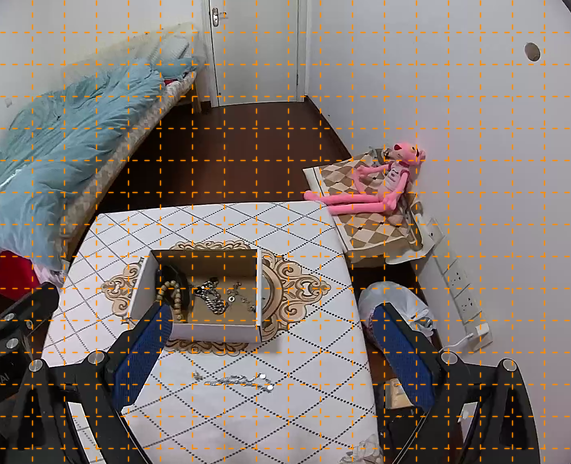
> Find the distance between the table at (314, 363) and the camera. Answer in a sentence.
From the lens, the table at (314, 363) is about 30.9 cm away.
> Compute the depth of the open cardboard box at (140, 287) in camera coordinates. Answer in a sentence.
Relative to the camera, the open cardboard box at (140, 287) sits at a depth of 30.9 cm.
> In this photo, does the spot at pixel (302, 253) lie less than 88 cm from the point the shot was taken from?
Yes.
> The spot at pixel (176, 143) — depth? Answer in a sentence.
The z-distance from the camera to the spot at pixel (176, 143) is 168.2 cm.
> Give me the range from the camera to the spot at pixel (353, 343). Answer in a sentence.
In camera coordinates, the spot at pixel (353, 343) has a depth of 33.0 cm.
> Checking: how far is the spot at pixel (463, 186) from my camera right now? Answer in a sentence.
The spot at pixel (463, 186) is at a depth of 55.9 cm.
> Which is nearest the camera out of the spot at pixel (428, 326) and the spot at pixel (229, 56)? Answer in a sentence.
Of the spot at pixel (229, 56) and the spot at pixel (428, 326), the one nearer the lens is the spot at pixel (428, 326).
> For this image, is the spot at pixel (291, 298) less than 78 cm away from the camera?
Yes.
